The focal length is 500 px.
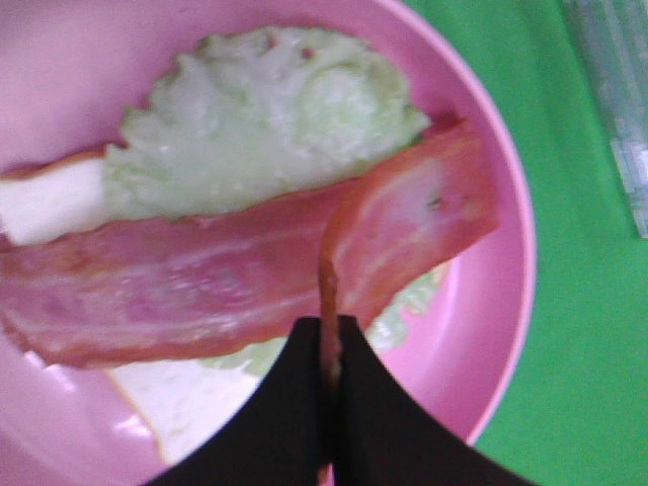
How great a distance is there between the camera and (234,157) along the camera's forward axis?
5.88 inches

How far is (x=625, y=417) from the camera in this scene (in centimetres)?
25.6

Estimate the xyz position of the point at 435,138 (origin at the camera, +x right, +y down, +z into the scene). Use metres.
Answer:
(0.038, -0.028, 0.167)

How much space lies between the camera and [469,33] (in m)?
0.198

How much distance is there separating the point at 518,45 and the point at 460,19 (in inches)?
1.13

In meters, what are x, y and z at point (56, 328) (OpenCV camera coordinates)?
(-0.079, 0.032, 0.150)

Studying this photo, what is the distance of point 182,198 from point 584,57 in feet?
0.587

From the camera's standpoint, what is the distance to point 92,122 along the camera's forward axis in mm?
158

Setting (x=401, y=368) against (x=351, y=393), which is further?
(x=401, y=368)

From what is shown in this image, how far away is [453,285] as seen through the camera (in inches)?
7.86

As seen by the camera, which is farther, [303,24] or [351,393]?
[303,24]

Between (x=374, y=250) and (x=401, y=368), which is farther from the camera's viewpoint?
(x=401, y=368)

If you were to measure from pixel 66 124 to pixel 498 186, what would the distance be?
0.146 m

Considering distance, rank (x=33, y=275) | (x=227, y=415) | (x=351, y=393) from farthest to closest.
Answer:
1. (x=227, y=415)
2. (x=33, y=275)
3. (x=351, y=393)

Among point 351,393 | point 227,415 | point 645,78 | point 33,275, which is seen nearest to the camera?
point 351,393

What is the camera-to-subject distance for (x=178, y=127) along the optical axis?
144mm

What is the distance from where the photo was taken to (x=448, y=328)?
0.663 ft

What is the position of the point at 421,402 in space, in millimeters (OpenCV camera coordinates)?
(40, 73, 203)

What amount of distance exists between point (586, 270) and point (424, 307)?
101 mm

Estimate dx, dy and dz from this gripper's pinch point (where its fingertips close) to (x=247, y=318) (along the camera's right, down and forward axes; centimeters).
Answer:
(-2.3, -0.2, 3.2)

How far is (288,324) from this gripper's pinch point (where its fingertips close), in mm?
38

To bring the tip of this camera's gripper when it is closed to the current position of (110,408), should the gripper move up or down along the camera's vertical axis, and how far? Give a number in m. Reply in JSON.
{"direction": "down", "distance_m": 0.034}

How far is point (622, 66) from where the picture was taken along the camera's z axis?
205 millimetres

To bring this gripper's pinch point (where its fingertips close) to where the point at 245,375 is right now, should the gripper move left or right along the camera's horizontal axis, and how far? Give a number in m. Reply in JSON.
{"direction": "left", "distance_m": 0.025}

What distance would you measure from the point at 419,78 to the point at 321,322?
0.099 metres

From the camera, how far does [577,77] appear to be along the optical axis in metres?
0.216

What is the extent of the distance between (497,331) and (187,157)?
131 mm
